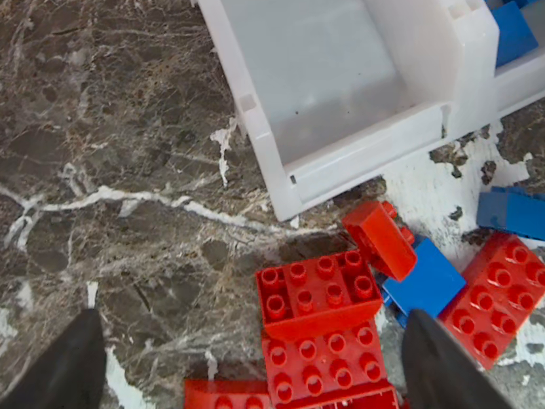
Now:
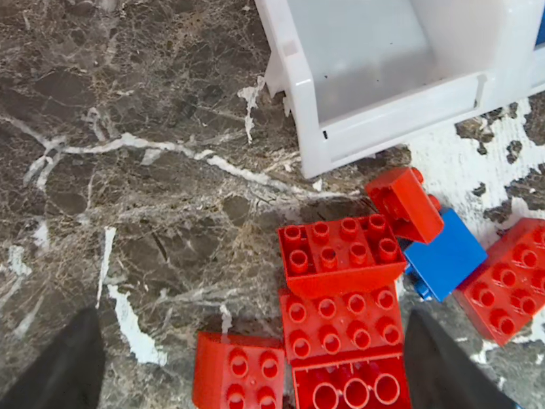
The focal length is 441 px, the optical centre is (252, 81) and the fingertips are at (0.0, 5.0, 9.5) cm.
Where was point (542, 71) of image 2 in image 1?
[508, 94]
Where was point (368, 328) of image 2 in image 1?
[350, 366]
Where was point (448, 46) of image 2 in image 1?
[414, 74]
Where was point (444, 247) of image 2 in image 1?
[419, 278]
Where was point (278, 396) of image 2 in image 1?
out of view
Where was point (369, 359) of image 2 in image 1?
[353, 397]
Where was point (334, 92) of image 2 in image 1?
[306, 127]
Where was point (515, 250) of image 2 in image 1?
[489, 270]
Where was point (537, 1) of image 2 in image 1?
[490, 32]
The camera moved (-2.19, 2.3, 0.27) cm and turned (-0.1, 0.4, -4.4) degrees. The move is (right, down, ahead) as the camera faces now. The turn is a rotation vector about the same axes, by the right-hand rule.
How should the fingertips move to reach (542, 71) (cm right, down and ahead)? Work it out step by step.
Same point in image 1: (508, 94)
Lens distortion: small
With the camera's turn undone = (508, 94) rotated by (0.1, -0.4, 4.4) degrees = (502, 113)
Shift in y = 113 - 71 = 42 px
Pixels from centre = 113 - 81 = 32 px
Depth = (focal length * move down - pixels from centre * move ahead) / shift = (441 * 2.3 - 32 * 0.27) / 42 = (1014.3 - 8.64) / 42 = 1005.66 / 42 = 23.9 cm
Right of the camera: about 15.9 cm
Down from the camera: about -0.5 cm
Offset = (right, down, depth) - fingertips = (15.9, -0.5, 23.9) - (0.0, 5.0, 9.5) = (15.9, -5.5, 14.4) cm
Between the fingers? no
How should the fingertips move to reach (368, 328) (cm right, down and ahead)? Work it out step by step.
Same point in image 1: (350, 366)
Lens distortion: small
With the camera's turn undone = (350, 366) rotated by (0.1, -0.4, 4.4) degrees = (325, 371)
Shift in x = 325 - 368 = -43 px
Pixels from centre = 325 - 252 = 73 px
Depth = (focal length * move right - pixels from centre * move ahead) / shift = (441 * (-2.19) - 73 * 0.27) / (-43) = (-965.79 - 19.71) / (-43) = -985.5 / (-43) = 22.9 cm
Right of the camera: about 6.1 cm
Down from the camera: about 12.0 cm
Offset = (right, down, depth) - fingertips = (6.1, 12.0, 22.9) - (0.0, 5.0, 9.5) = (6.1, 7.0, 13.4) cm
Between the fingers? no
